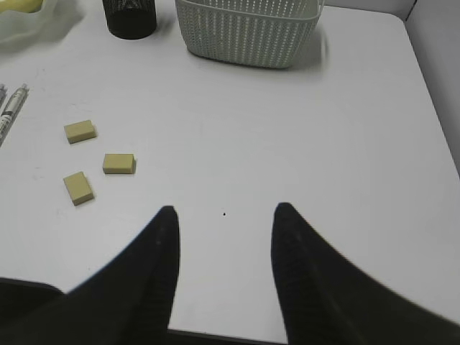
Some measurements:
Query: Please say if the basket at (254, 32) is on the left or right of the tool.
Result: Right
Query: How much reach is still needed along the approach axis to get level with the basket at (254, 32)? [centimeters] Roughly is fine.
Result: 39 centimeters
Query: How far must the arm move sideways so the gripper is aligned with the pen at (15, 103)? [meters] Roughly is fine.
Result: 0.25 meters left
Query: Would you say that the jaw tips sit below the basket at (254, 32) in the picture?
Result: Yes
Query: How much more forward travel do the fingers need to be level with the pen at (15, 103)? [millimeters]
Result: 331 millimeters
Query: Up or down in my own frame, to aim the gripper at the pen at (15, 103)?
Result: Down
